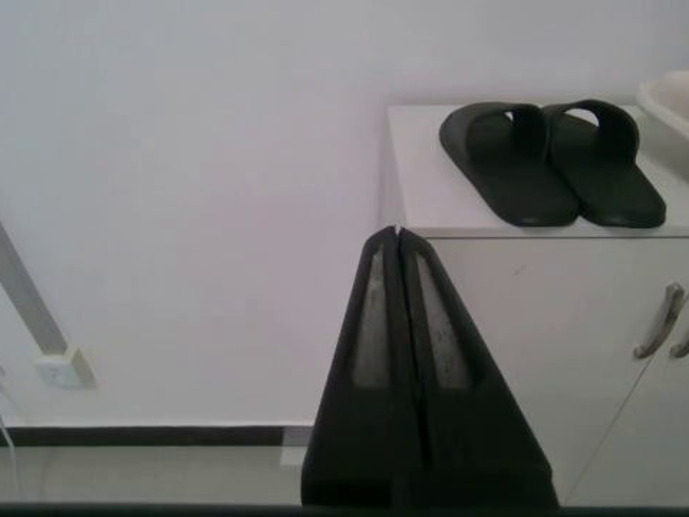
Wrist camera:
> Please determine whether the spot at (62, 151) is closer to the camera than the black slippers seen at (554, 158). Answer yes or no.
no
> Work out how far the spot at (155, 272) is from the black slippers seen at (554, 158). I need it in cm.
I'd say 54.9 centimetres.
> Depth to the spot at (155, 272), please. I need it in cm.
Roughly 68.2 centimetres from the viewpoint.
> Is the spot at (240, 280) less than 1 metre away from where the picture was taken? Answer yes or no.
yes
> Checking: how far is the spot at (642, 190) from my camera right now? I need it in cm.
34.6 centimetres.
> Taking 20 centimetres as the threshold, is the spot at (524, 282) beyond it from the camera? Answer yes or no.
yes
